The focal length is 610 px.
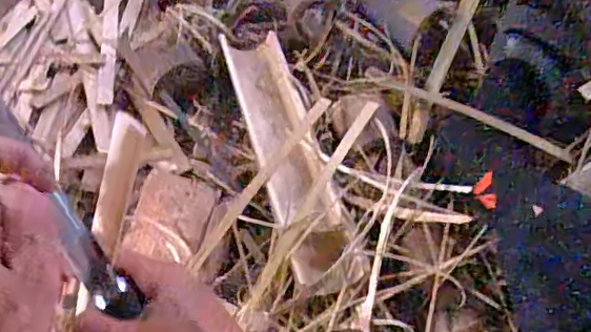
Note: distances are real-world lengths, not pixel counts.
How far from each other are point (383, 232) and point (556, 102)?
0.921ft

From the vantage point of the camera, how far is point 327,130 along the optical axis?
0.72m

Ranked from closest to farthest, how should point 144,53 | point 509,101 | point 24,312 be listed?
point 24,312 < point 509,101 < point 144,53

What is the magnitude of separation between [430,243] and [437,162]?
4.01 inches

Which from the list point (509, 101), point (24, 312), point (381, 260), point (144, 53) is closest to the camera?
point (24, 312)

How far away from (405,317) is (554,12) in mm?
419

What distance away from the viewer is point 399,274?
61.2cm

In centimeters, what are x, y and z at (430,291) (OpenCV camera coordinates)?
(13.1, 12.2, 59.4)

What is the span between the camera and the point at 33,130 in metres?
0.74

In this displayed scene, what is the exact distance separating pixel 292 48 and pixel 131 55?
21.2 cm

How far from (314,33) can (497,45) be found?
22.4 cm

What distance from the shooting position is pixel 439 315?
588mm

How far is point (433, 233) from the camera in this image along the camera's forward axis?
61.9 centimetres

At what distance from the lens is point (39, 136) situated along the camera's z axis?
74.1 cm

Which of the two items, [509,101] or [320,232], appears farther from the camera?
[509,101]

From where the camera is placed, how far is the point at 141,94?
2.521 ft

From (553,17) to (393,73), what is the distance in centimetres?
20.3

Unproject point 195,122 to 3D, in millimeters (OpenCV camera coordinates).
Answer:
(-124, -54, 751)

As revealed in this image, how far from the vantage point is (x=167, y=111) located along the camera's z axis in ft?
2.51

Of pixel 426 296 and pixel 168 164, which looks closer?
pixel 426 296

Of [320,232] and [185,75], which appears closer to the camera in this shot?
[320,232]

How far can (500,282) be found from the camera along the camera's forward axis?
610 mm

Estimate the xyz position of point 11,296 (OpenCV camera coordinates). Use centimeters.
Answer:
(-12.0, 5.5, 25.8)
